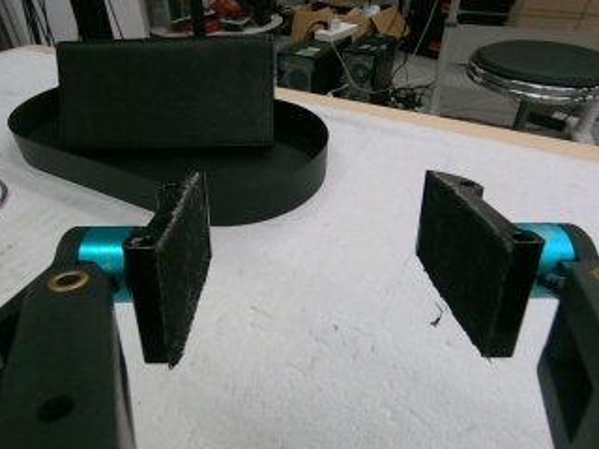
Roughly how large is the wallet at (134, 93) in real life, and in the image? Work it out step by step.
Physical size: about 18.3 cm
Edge pixels: (60, 96), (271, 90)
Size in pixels = sqrt((271 - 60)^2 + (96 - 90)^2) = 211 px
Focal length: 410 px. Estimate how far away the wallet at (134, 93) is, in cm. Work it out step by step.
Distance = focal length * physical size / size in pixels = 410 * 18.3 / 211 = 35.6 cm
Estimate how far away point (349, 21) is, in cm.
197.1
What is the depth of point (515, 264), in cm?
7.4
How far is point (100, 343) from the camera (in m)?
0.06
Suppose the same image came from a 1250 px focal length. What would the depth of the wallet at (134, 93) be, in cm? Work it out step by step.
Distance = focal length * physical size / size in pixels = 1250 * 18.3 / 211 = 108.4 cm
